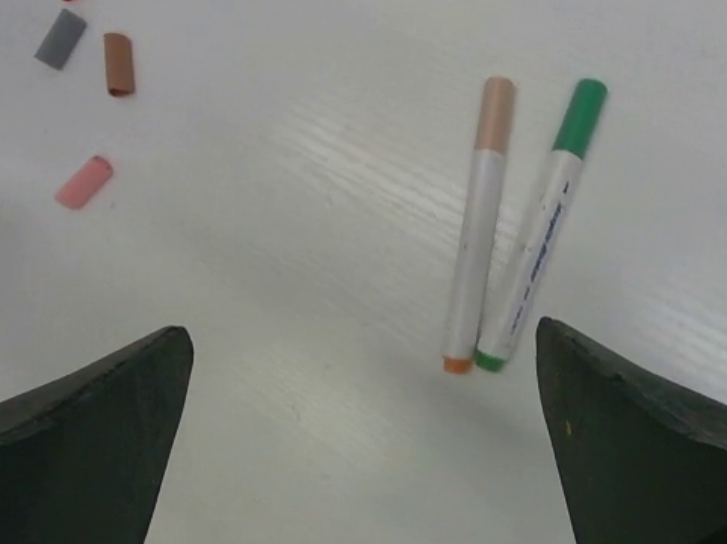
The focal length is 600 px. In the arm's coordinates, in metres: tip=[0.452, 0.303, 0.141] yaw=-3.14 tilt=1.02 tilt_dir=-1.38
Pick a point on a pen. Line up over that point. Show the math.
Pen: at (508, 313)
Going straight down, the gripper lands at: (442, 332)
Offset right in the picture: about 0.028 m
Offset up in the picture: about 0.007 m
Picture right, in the arm's axes = (cos(yaw), sin(yaw)) = (cos(-3.14), sin(-3.14)) = (-1.000, -0.002)
Picture up, in the arm's axes = (-sin(yaw), cos(yaw)) = (0.002, -1.000)
Move = offset right * picture right + offset up * picture up = 0.028 * (-1.000, -0.002) + 0.007 * (0.002, -1.000) = (-0.028, -0.007) m
New position = tip + move = (0.452, 0.303) + (-0.028, -0.007) = (0.424, 0.296) m
Length of the move = sqrt((-0.028)^2 + (-0.007)^2) = 0.029 m
Lined up to begin with (within 0.02 m)? 0.029 >= 0.02, so no
